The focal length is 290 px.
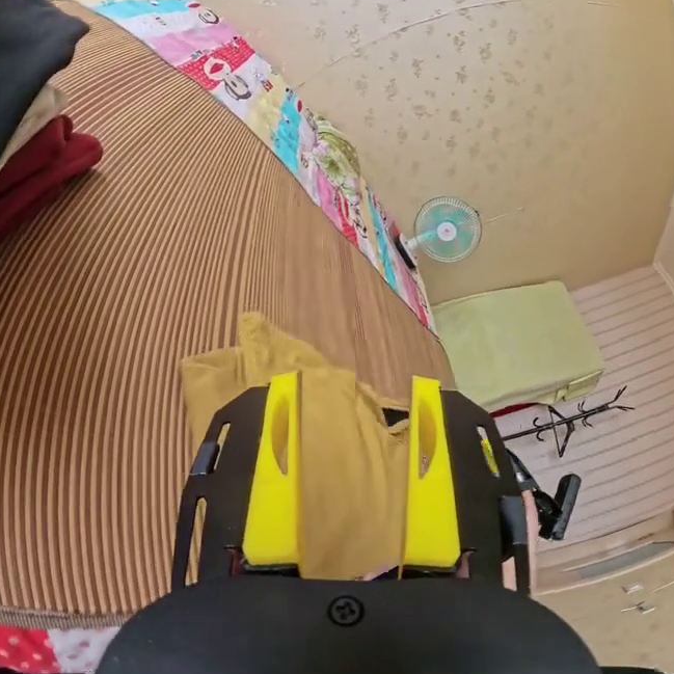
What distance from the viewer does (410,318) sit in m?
1.22

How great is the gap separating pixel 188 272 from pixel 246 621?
37.3cm

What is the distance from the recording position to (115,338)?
0.23 meters

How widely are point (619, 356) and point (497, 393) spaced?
4.974ft

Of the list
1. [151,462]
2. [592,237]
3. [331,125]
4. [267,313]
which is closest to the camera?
[151,462]

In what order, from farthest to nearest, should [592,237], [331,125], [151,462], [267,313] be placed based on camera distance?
1. [592,237]
2. [331,125]
3. [267,313]
4. [151,462]

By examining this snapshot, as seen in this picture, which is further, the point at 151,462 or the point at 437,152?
the point at 437,152

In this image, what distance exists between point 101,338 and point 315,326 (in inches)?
14.53

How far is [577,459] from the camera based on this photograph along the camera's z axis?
6.117 feet

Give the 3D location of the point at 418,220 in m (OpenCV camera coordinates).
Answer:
(0.447, -0.672, 1.579)

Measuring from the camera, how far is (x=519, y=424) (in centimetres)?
220.9

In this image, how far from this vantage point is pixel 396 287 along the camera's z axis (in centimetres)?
122.5

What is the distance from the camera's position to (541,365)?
1960mm

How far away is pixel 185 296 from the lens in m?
0.32

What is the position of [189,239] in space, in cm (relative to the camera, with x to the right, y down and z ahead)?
(-19.8, -13.6, 36.3)

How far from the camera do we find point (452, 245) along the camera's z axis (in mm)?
1538

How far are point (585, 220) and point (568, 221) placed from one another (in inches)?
6.71

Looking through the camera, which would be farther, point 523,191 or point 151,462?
point 523,191

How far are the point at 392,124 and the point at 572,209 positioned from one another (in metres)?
1.47

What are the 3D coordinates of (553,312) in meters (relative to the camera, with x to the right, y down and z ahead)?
(1.836, -0.277, 2.104)

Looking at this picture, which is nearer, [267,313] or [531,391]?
[267,313]

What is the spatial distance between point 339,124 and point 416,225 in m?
0.70

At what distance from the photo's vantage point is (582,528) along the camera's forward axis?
1599 mm
